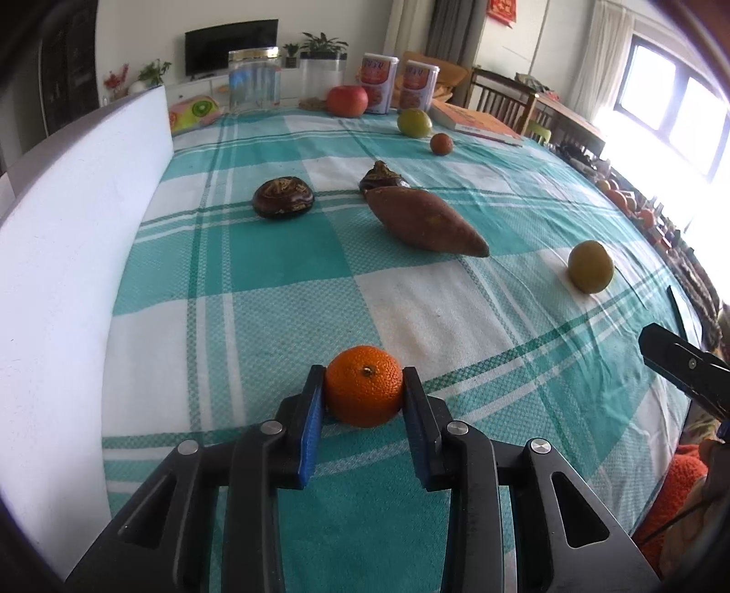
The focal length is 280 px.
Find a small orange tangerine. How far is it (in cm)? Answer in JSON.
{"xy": [363, 392], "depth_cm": 10.0}
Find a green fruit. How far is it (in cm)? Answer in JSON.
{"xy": [414, 122], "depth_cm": 34.4}
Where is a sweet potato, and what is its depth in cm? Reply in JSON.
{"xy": [424, 220], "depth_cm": 17.6}
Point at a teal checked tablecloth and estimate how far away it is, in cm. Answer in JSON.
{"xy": [283, 256], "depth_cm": 17.4}
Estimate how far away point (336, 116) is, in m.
0.40
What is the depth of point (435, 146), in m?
0.33
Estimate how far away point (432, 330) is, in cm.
15.3
